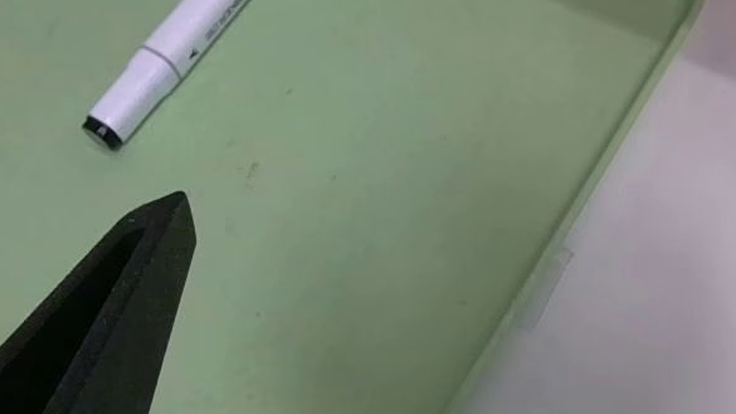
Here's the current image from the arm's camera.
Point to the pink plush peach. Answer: not in frame
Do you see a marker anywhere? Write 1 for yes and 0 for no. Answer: 1
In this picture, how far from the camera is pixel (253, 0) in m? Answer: 0.324 m
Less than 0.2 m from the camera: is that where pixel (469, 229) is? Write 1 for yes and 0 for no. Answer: 0
